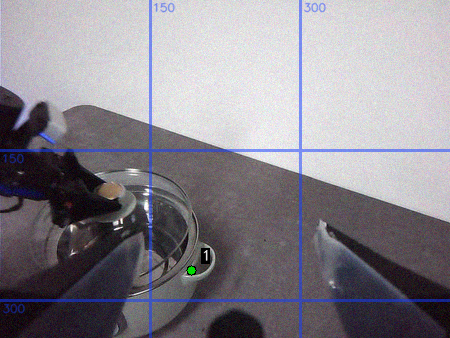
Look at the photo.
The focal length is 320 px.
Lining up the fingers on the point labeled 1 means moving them 6.0 cm left and 25.4 cm down.
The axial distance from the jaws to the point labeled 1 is 28.6 cm.
